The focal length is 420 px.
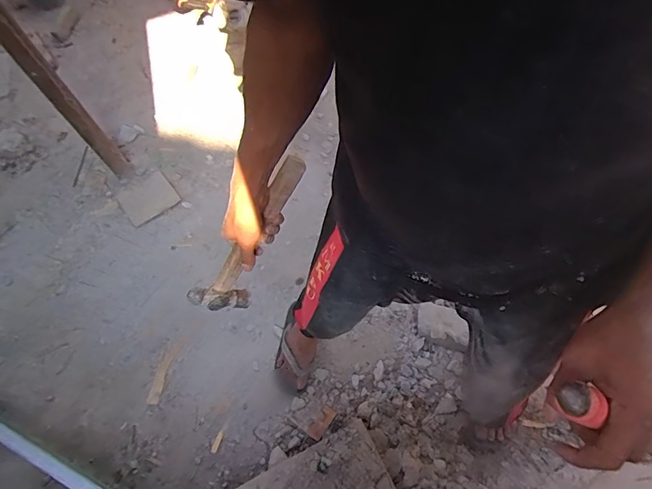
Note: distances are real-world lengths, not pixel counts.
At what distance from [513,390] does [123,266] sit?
121.0 centimetres

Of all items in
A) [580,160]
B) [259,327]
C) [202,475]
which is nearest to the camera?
[580,160]

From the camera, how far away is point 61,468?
3.618ft

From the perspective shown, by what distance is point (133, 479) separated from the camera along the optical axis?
1.087m

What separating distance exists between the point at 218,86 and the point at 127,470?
50.44 inches

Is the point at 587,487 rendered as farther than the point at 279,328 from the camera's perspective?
No

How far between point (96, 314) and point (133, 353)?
18.4 centimetres

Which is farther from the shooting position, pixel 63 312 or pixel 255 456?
pixel 63 312

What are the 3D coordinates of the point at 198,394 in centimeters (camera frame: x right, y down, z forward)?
(-35.5, 42.2, 118.3)

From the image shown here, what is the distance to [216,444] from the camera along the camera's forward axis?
111.9 cm

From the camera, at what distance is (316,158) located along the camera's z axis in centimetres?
148.1

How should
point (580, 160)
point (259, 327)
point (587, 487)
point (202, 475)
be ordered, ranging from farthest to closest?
point (259, 327), point (202, 475), point (587, 487), point (580, 160)

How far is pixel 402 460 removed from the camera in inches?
40.02

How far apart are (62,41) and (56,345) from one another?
1.157 metres

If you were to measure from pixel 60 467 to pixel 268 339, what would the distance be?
61.1 cm

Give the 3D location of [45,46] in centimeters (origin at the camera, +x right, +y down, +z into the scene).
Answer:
(-103.4, -73.0, 158.9)

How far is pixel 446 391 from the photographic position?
111.2cm

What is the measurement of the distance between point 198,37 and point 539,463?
1771 mm

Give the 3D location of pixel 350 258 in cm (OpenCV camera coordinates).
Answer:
(3.4, 2.0, 57.2)

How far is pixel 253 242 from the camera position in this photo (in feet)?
1.954

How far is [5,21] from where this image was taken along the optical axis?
2.934ft

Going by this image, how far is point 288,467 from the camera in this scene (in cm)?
97.8

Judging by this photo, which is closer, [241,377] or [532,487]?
[532,487]
